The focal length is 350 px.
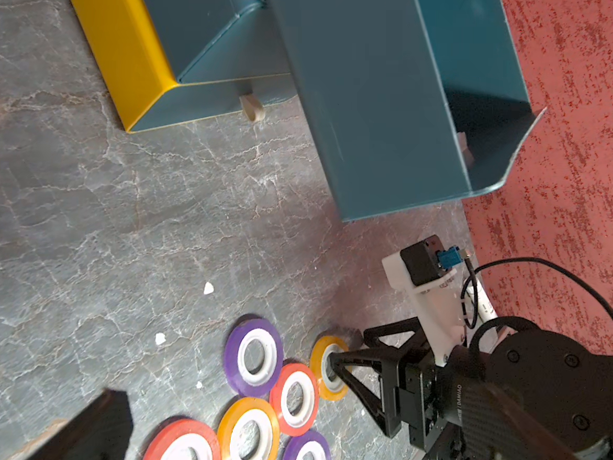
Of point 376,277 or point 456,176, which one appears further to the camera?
point 376,277

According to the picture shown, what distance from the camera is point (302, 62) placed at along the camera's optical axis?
0.14 meters

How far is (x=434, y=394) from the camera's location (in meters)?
0.29

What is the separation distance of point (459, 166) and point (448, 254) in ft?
0.68

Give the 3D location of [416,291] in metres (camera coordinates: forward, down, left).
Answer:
(0.296, 0.046, -0.090)

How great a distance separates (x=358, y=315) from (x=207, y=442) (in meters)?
0.21

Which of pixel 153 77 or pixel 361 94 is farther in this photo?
pixel 153 77

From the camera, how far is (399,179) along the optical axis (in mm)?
136

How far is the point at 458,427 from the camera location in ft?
1.62

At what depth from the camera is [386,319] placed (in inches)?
17.62

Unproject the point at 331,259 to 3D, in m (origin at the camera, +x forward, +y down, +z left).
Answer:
(0.392, 0.029, -0.026)

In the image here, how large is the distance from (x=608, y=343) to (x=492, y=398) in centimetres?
77.3

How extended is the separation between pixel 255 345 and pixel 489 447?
0.23m

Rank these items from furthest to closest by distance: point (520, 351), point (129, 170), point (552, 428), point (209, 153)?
1. point (209, 153)
2. point (129, 170)
3. point (520, 351)
4. point (552, 428)

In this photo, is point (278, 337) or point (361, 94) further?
point (278, 337)

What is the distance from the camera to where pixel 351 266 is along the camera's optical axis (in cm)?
41.5

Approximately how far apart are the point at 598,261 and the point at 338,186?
2.338ft

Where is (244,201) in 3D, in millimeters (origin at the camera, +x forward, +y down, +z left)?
(317, -25, 56)

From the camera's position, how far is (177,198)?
0.27 m

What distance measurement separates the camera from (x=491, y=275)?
30.39 inches

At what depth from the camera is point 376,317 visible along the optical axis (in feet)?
1.42

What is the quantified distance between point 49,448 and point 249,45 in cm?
17.7

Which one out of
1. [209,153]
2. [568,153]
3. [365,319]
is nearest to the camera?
[209,153]
